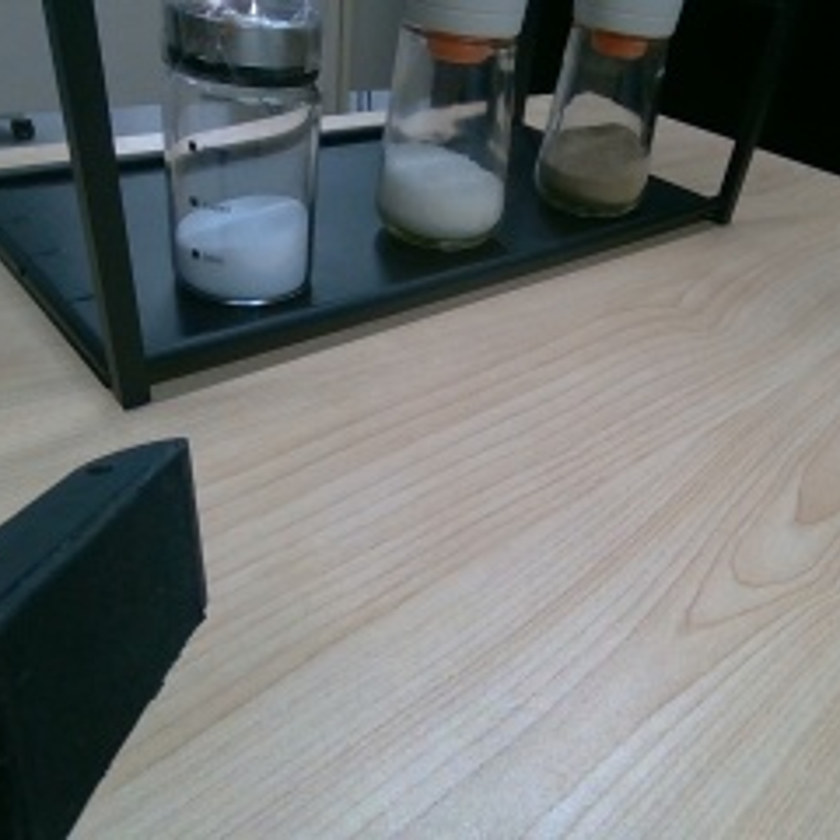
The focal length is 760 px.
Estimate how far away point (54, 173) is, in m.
0.387
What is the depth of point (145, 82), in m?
1.513
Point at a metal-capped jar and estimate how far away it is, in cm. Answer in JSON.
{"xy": [243, 148], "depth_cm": 27.7}
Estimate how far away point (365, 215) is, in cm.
40.5
